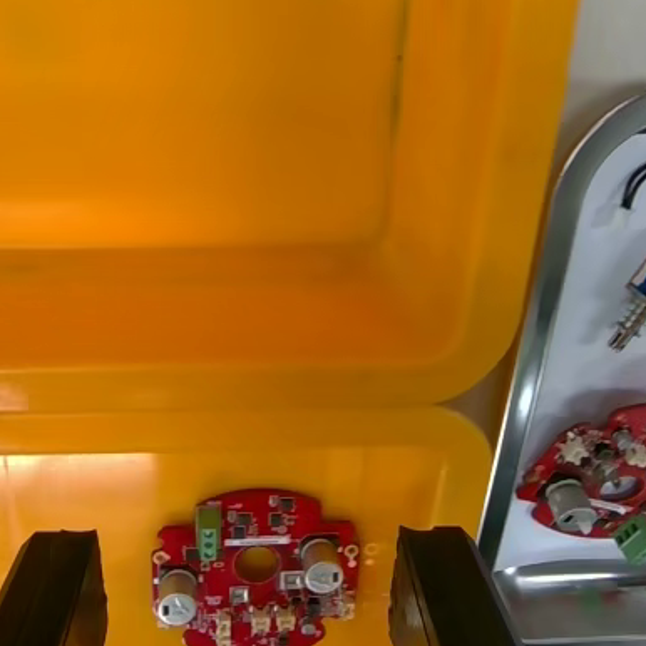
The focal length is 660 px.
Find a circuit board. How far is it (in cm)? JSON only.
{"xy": [240, 574], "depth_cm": 29.0}
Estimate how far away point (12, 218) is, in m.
0.23
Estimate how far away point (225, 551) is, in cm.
28.5
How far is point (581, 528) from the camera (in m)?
0.27
